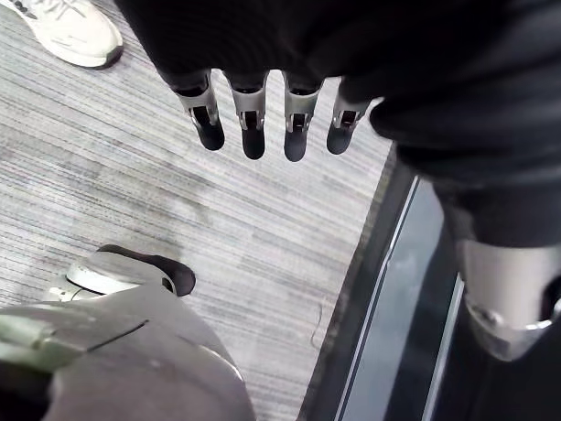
Question: In this picture, how far from the camera is the spot at <131, 51>? Answer in cm. Answer in a sentence.
Answer: In camera coordinates, the spot at <131, 51> has a depth of 55.7 cm.

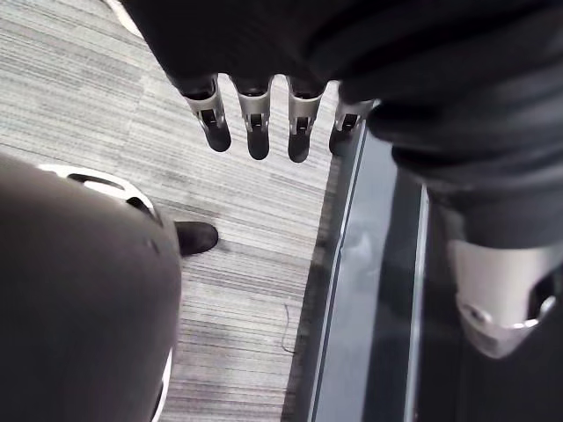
Question: In this picture, how far from the camera is the spot at <276, 62>? Answer in cm. Answer in a sentence.
Answer: In camera coordinates, the spot at <276, 62> has a depth of 7.6 cm.

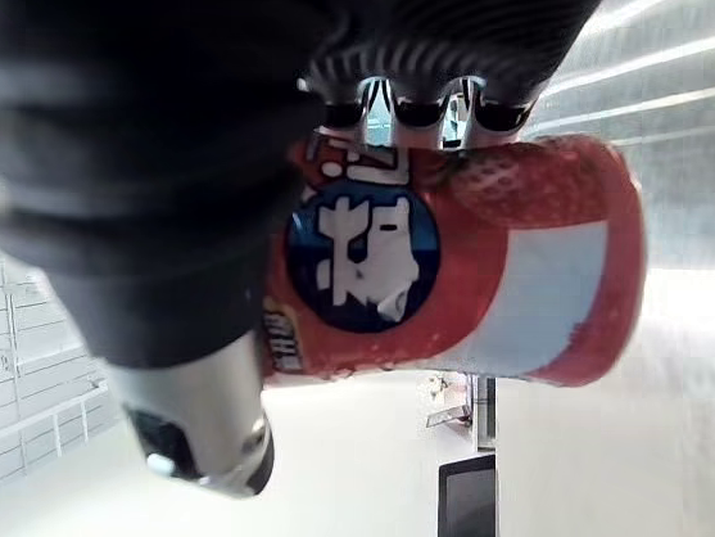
Question: In this picture, how far from the camera is the spot at <710, 176>? Answer in cm. Answer in a sentence.
Answer: In camera coordinates, the spot at <710, 176> has a depth of 15.0 cm.

